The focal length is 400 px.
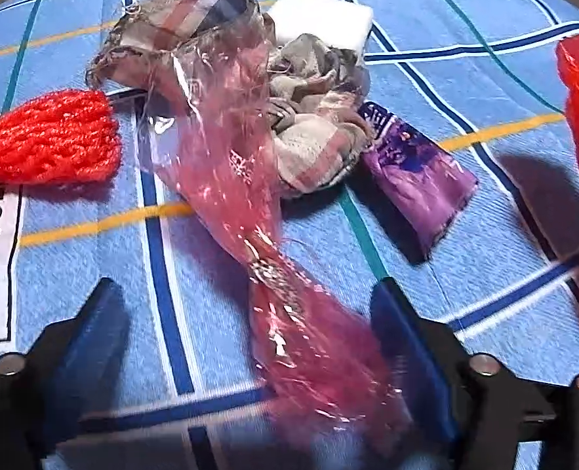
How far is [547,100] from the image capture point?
0.205m

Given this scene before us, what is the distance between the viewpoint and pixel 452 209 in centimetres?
13.0

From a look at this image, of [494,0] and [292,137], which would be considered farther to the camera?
[494,0]

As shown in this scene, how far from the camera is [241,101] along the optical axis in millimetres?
137

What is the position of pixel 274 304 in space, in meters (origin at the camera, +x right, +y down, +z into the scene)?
(-0.004, 0.020, 0.112)

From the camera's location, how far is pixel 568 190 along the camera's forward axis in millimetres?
169

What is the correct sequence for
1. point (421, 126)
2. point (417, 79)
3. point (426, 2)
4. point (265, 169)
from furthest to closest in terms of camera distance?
point (426, 2) → point (417, 79) → point (421, 126) → point (265, 169)

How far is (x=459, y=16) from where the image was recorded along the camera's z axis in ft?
0.812

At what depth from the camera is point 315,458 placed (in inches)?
4.41

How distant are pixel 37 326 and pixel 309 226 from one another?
0.110 meters

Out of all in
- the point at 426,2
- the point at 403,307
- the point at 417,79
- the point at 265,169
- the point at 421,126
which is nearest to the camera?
the point at 403,307

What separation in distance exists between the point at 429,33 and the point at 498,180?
128 mm

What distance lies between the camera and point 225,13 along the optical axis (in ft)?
0.544

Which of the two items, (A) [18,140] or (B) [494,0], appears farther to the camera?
(B) [494,0]

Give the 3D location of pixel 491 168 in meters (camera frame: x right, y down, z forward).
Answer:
(0.098, -0.029, 0.176)

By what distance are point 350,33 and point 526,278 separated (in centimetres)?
14.7

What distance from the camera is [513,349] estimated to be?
5.20 inches

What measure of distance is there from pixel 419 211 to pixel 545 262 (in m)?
0.070

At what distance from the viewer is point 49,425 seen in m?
0.062

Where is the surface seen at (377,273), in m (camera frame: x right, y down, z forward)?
(0.033, 0.015, 0.149)

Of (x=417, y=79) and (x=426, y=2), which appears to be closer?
(x=417, y=79)

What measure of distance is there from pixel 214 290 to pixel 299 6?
165 mm

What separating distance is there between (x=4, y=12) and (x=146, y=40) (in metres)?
0.201
